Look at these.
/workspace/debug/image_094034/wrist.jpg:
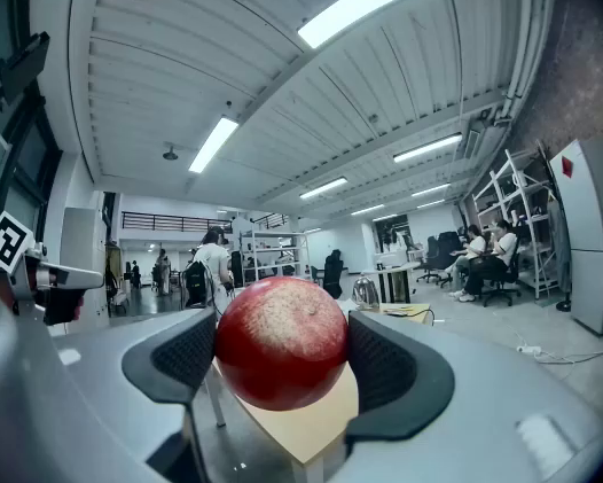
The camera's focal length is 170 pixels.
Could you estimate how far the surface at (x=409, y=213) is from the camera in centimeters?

approximately 481 cm

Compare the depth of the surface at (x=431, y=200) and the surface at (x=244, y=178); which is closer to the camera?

the surface at (x=244, y=178)

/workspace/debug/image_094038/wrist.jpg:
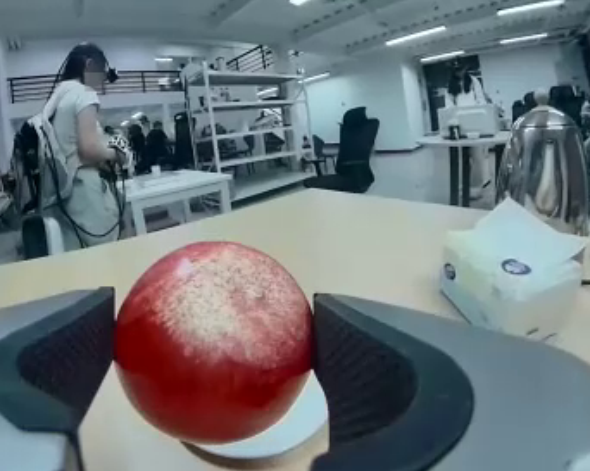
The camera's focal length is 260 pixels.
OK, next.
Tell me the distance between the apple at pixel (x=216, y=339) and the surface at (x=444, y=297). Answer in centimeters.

approximately 34 cm

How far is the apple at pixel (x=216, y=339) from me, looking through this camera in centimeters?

approximately 8 cm

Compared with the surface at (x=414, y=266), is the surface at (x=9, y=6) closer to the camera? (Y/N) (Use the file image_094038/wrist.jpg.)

N

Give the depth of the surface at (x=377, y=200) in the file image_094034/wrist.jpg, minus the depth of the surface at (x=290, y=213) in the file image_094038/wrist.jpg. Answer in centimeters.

445 cm

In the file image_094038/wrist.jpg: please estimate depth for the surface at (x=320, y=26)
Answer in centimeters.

approximately 378 cm

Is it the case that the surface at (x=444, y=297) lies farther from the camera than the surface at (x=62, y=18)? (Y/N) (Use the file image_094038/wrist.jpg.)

N

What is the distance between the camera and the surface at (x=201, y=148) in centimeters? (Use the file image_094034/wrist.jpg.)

approximately 167 cm

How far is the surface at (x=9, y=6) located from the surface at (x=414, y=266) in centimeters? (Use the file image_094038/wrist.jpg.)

approximately 387 cm

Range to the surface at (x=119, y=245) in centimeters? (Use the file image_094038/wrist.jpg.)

approximately 52 cm

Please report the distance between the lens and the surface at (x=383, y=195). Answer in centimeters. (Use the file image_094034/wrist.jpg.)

approximately 500 cm

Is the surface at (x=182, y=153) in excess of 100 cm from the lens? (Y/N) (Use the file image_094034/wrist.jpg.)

Y

